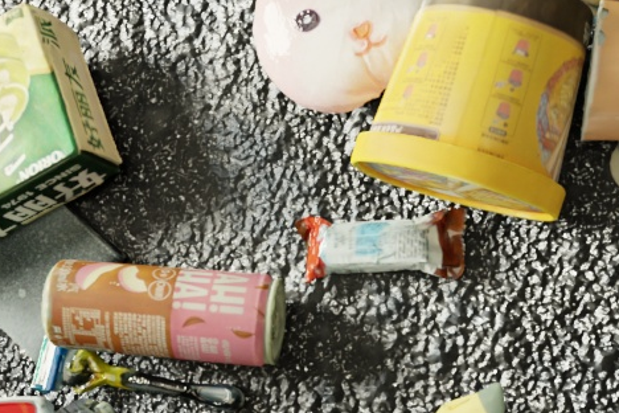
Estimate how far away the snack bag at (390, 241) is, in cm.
74.1
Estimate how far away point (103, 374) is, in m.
0.783
